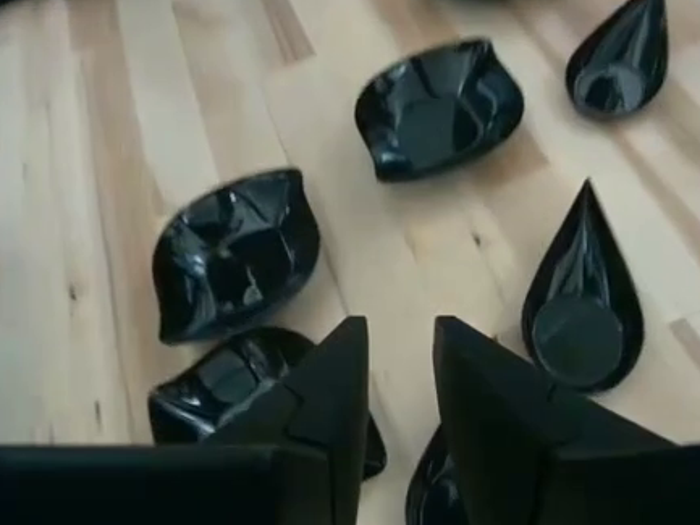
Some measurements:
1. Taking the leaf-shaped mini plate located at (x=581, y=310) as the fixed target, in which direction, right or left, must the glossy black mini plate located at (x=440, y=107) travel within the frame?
Right.
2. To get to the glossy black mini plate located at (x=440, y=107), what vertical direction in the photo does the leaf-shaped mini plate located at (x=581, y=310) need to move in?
Up.
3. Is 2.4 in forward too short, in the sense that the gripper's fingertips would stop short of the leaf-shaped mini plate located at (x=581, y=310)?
Yep.
